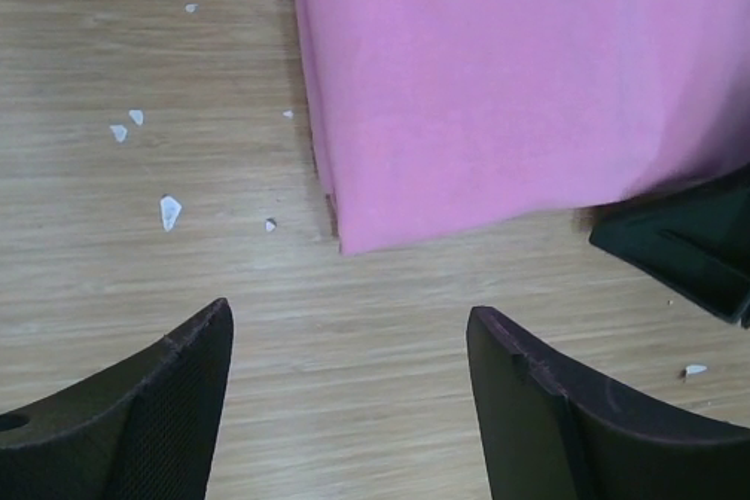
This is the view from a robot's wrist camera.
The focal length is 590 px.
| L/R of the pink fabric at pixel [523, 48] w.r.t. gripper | right |
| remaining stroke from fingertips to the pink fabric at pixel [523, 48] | 14.7 centimeters |
